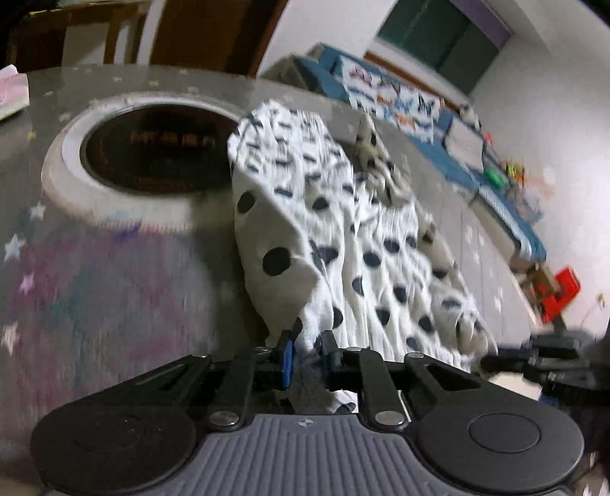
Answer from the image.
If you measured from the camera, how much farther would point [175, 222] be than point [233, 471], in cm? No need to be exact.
19 centimeters.
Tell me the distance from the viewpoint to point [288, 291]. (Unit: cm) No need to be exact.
17 centimeters.
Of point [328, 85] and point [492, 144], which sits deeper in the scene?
Point [492, 144].
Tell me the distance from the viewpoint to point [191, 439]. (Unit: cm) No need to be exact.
5 centimeters.
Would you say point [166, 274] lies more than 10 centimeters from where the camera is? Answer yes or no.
Yes.
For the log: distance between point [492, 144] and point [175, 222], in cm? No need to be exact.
379 centimeters.
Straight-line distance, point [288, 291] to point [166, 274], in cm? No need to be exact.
10 centimeters.
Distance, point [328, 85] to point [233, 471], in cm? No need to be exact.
166 centimeters.
